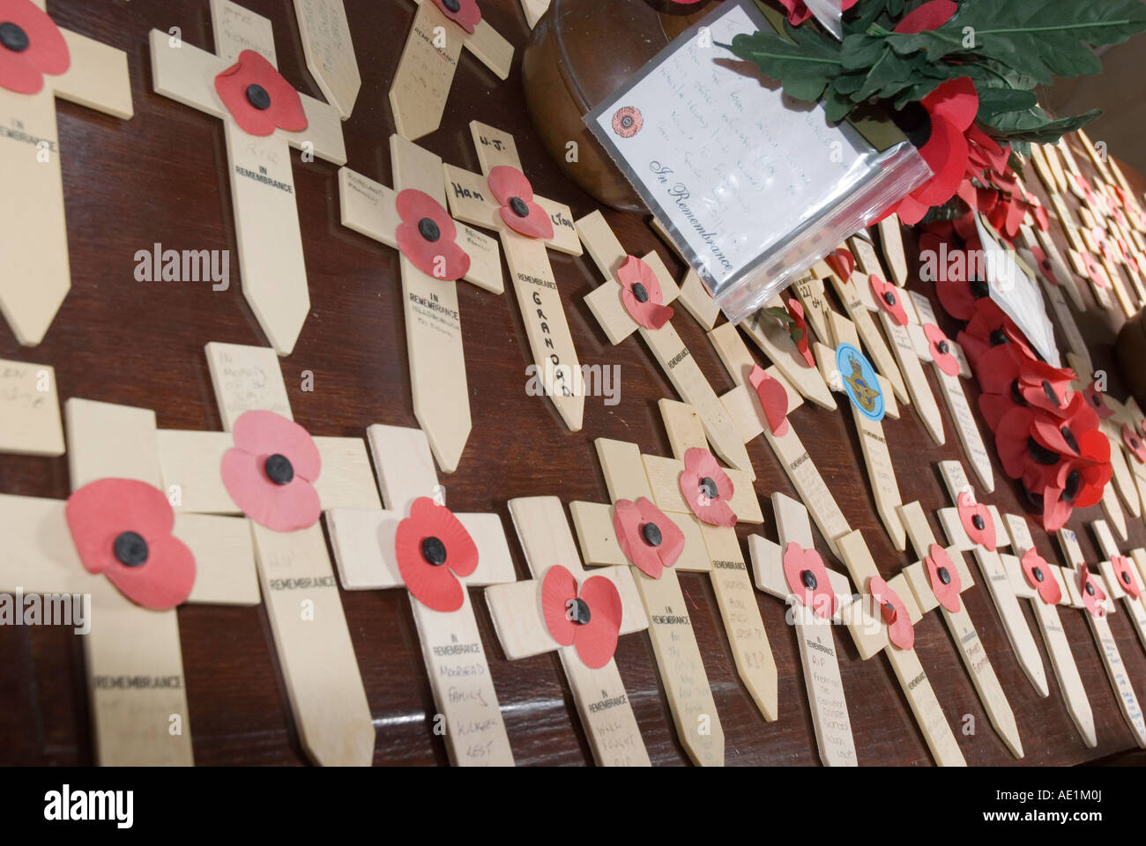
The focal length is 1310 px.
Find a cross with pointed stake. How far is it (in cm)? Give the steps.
Pixel: (289, 556)
Edges: (217, 343), (354, 762)
Span in the image = sqrt((354 - 217)^2 + (762 - 343)^2) = 441 px
True span: about 14.5 cm
Depth = focal length * true span / span in the image = 1310 * 14.5 / 441 = 43.1 cm
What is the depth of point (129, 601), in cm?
39.6
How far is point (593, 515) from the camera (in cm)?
53.4
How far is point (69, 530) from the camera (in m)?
0.393
